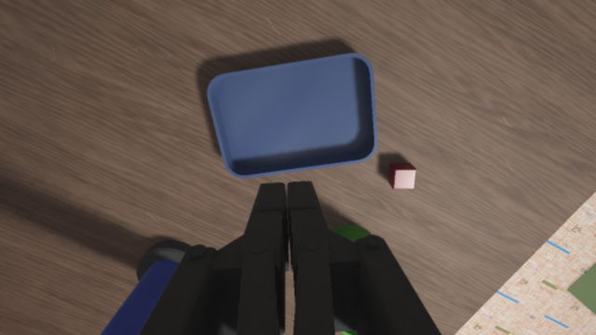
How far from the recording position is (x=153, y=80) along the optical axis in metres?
0.320

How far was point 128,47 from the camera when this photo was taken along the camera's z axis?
0.309 m

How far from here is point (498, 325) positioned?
1.254 metres

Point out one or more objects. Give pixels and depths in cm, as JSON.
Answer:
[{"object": "block", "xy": [401, 175], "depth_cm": 32.7}, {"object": "tray", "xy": [295, 115], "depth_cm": 32.7}]

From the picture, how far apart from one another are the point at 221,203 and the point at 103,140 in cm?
15.3

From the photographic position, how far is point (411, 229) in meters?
0.377

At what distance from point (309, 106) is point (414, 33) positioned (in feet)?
0.423

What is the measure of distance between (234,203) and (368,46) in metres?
0.237

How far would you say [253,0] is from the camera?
0.959 feet

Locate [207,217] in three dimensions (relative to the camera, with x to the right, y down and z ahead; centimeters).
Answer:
(-11.6, 6.4, 37.7)

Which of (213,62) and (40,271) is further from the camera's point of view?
(40,271)

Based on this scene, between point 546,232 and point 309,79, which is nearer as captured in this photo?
point 309,79

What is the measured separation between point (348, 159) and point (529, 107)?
0.672ft

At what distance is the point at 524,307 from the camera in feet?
3.999

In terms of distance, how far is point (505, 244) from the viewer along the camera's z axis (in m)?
0.382

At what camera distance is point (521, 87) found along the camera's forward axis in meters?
0.316

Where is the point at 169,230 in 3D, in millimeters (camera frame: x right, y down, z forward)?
(-168, 82, 384)

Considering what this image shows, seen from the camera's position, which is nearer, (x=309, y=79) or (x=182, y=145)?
(x=309, y=79)
